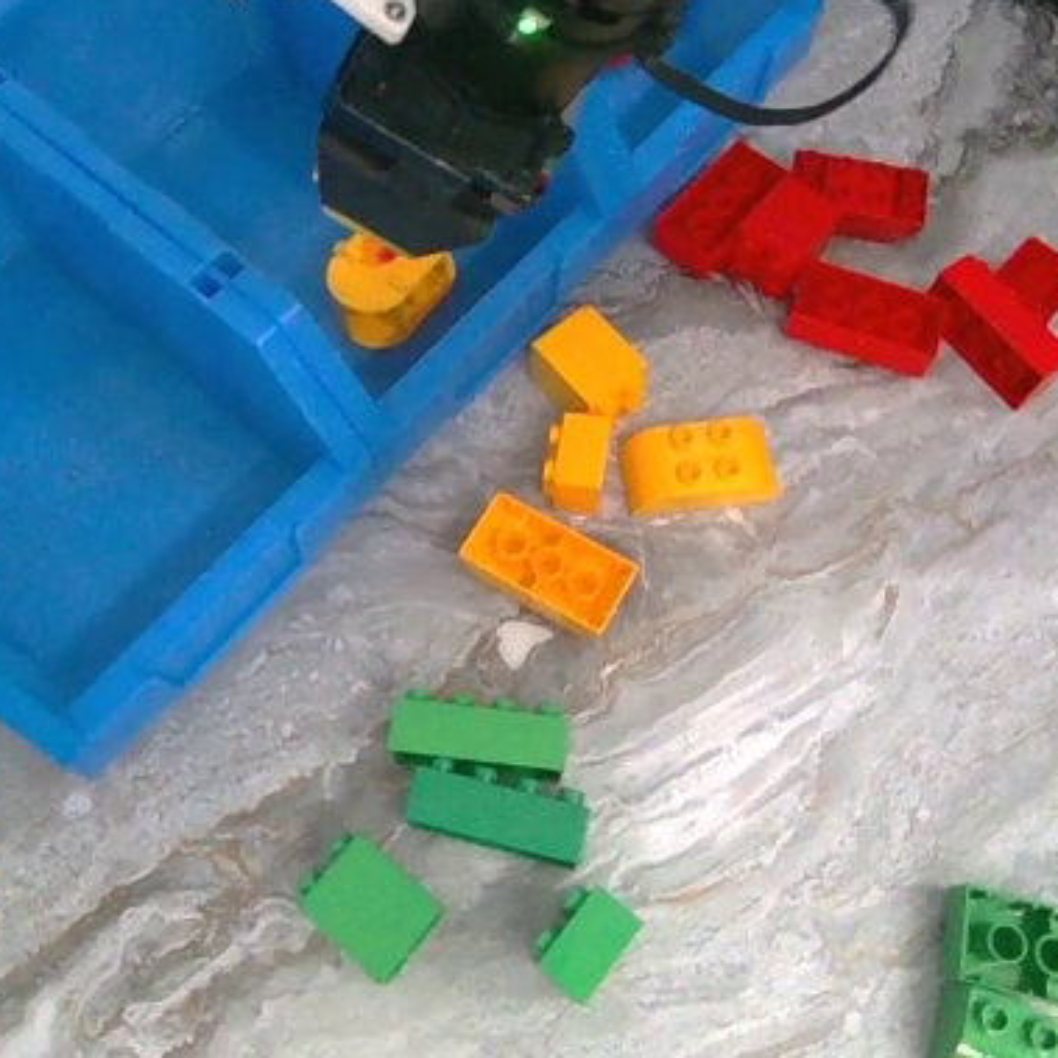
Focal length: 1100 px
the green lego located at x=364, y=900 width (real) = 40 mm
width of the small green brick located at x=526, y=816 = 22 mm
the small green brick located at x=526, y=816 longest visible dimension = 62 mm
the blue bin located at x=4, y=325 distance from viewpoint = 501 mm
